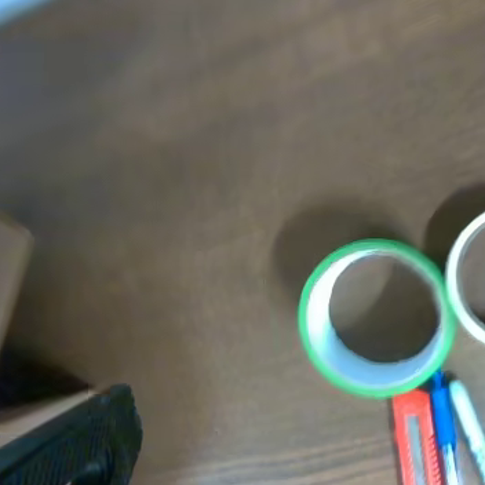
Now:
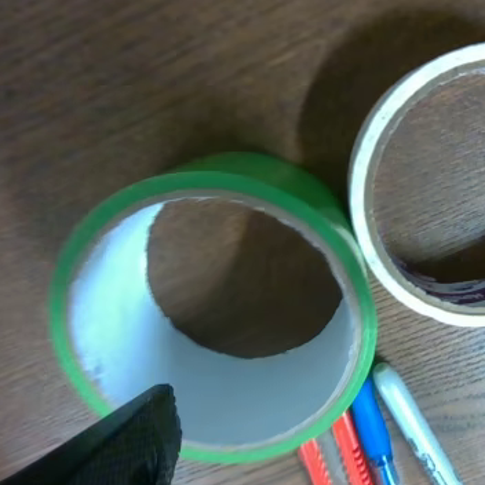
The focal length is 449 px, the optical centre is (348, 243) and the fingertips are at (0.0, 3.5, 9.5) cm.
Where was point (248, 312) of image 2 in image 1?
[379, 332]
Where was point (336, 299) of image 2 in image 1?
[432, 331]
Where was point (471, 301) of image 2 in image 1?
out of view
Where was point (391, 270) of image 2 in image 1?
[469, 313]
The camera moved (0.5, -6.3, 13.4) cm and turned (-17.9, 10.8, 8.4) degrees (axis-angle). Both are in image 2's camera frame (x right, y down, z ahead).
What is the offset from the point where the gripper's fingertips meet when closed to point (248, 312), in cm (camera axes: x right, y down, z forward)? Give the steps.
In image 1: (379, 332)
Lens distortion: small
Corrected for the turn = (379, 332) rotated by (17.9, -10.8, -8.4) degrees = (296, 191)
Shift in y = 191 - 312 = -121 px
Pixels from centre = 191 - 243 = -52 px
Depth = (focal length · move down - pixels from centre · move ahead) / shift = (449 · (-6.3) - (-52) · 13.4) / (-121) = (-2828.7 - (-696.8)) / (-121) = -2131.9 / (-121) = 17.6 cm
Right of the camera = (x - centre x) · depth / focal length = (248 - 348) · 17.6 / 449 = -3.9 cm
Down from the camera = (y - centre y) · depth / focal length = (312 - 243) · 17.6 / 449 = 2.7 cm
Offset = (right, down, depth) - fingertips = (-3.9, 2.7, 17.6) - (0.0, 3.5, 9.5) = (-3.9, -0.8, 8.1) cm
Is that point where the fingertips would close? no
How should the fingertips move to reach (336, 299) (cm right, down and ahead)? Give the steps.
In image 1: (432, 331)
Lens distortion: small
Corrected for the turn = (432, 331) rotated by (17.9, -10.8, -8.4) degrees = (347, 182)
Shift in y = 182 - 299 = -117 px
Pixels from centre = 182 - 243 = -61 px
Depth = (focal length · move down - pixels from centre · move ahead) / shift = (449 · (-6.3) - (-61) · 13.4) / (-117) = (-2828.7 - (-817.4)) / (-117) = -2011.3 / (-117) = 17.2 cm
Right of the camera = (x - centre x) · depth / focal length = (336 - 348) · 17.2 / 449 = -0.5 cm
Down from the camera = (y - centre y) · depth / focal length = (299 - 243) · 17.2 / 449 = 2.1 cm
Offset = (right, down, depth) - fingertips = (-0.5, 2.1, 17.2) - (0.0, 3.5, 9.5) = (-0.5, -1.4, 7.7) cm
Is that point where the fingertips would close? no
